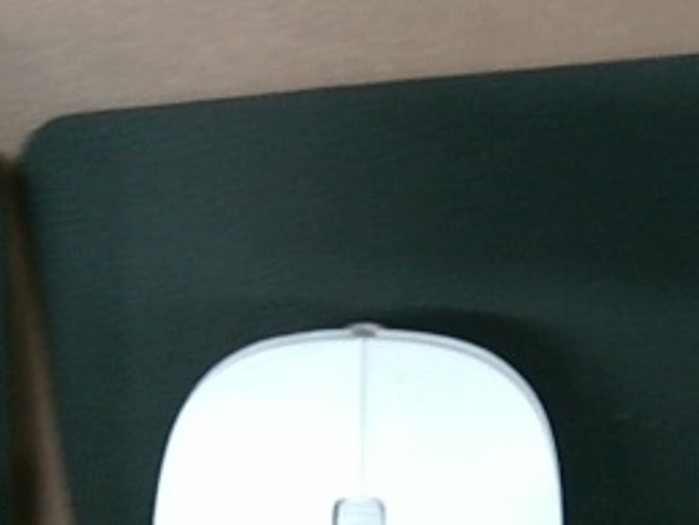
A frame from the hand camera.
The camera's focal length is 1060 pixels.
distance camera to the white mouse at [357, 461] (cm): 14.5
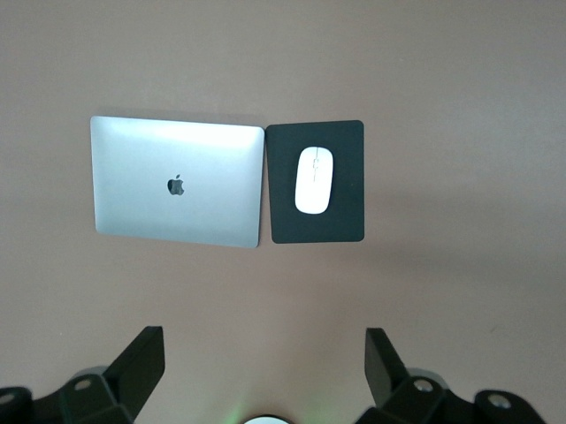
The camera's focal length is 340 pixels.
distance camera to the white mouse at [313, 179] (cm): 57.3
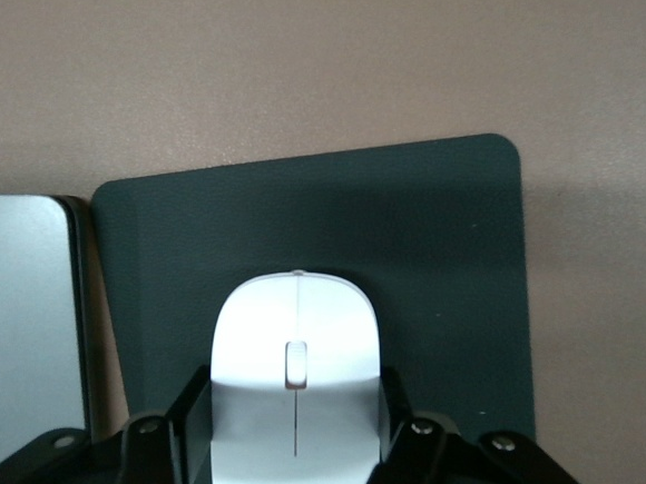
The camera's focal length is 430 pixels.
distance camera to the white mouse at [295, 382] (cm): 14.4
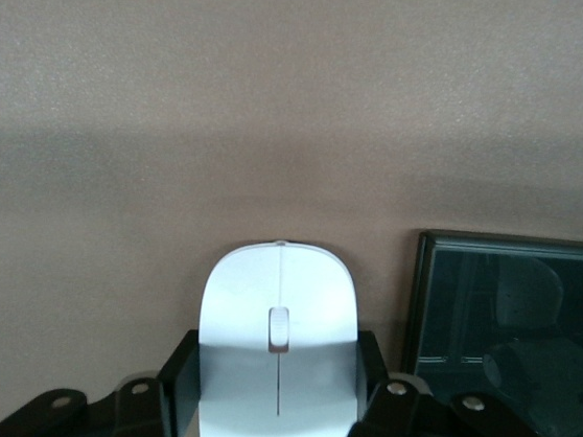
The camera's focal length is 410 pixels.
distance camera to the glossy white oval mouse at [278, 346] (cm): 14.6
